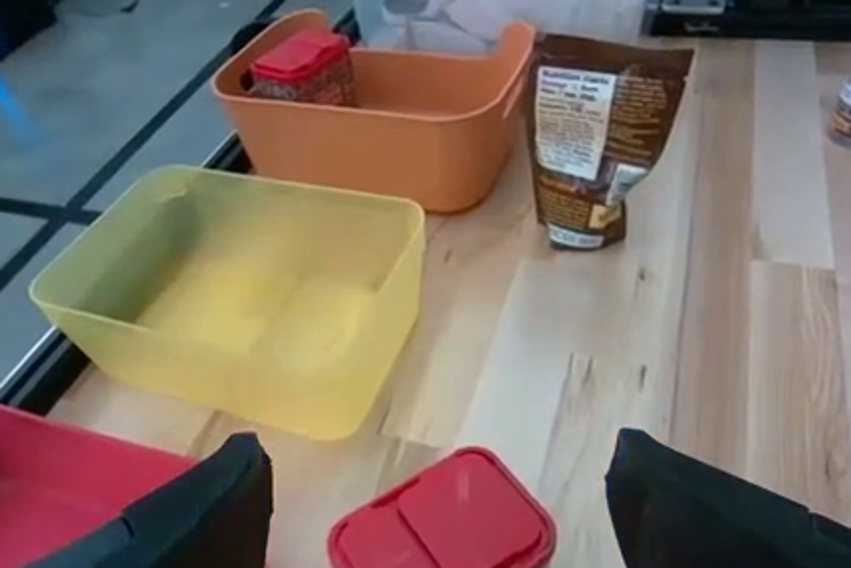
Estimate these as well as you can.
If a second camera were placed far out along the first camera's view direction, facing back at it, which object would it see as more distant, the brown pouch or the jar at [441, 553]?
The jar.
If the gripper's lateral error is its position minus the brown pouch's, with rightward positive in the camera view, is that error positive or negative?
Negative.
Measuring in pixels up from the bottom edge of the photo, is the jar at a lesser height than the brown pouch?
Yes.
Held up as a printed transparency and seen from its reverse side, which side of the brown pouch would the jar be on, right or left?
Right.
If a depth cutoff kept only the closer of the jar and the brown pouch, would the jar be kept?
Yes.
